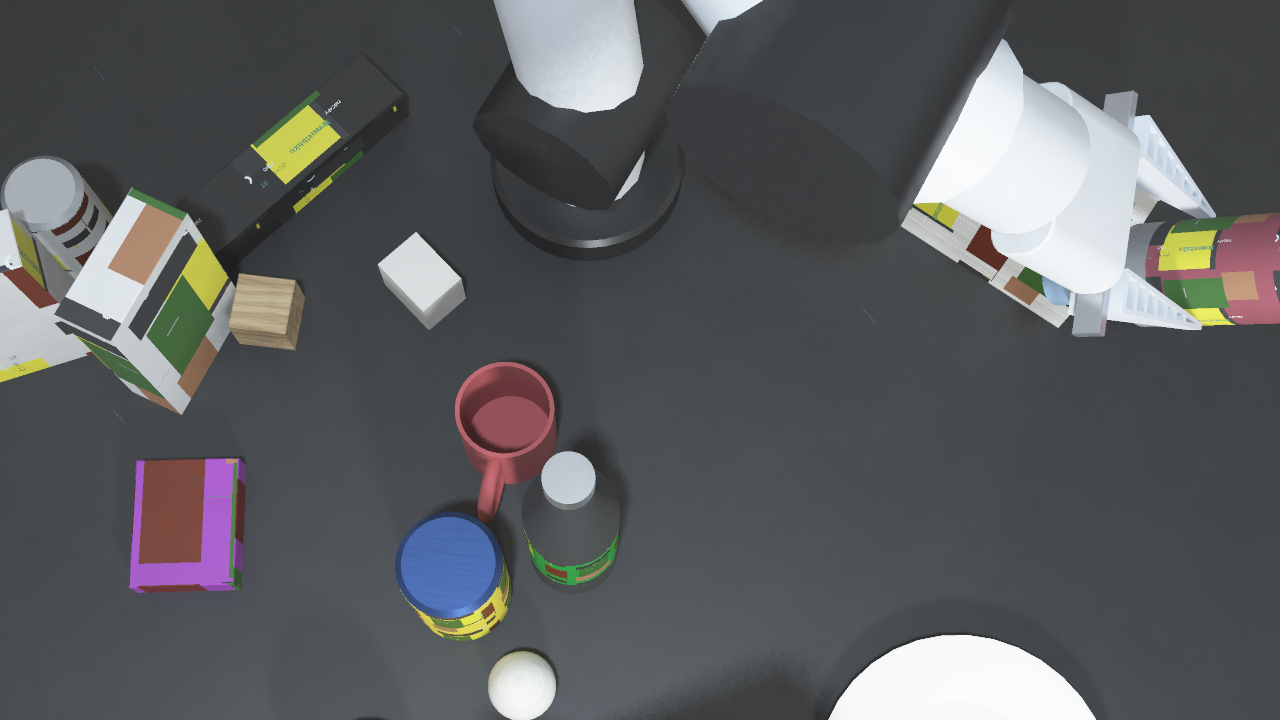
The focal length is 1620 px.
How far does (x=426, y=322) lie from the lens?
3.758 ft

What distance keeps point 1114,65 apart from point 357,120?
22.59 inches

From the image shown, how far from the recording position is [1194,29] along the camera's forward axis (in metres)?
1.249

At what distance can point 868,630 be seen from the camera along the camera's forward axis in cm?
110.9

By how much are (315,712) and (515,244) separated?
0.359 meters

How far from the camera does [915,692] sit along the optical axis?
108.9cm

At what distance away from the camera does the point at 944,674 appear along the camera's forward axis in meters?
1.091

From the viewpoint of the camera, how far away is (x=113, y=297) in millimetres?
980

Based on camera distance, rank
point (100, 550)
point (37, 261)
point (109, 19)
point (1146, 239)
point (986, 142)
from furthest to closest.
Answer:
point (109, 19) > point (100, 550) > point (37, 261) > point (1146, 239) > point (986, 142)

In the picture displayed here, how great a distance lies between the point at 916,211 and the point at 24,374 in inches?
25.35

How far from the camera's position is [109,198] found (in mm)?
1186

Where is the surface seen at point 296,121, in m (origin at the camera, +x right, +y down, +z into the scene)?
(-0.247, -0.172, 1.164)

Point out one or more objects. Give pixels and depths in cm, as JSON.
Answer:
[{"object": "cube", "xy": [266, 311], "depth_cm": 112.2}, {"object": "bottle", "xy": [571, 524], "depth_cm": 94.6}]

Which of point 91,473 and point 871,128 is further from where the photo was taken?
point 91,473

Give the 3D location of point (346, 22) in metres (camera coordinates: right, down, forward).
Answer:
(-0.223, -0.257, 1.232)

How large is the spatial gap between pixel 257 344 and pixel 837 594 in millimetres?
445

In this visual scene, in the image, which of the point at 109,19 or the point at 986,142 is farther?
the point at 109,19

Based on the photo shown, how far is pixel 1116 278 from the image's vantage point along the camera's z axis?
0.781 m
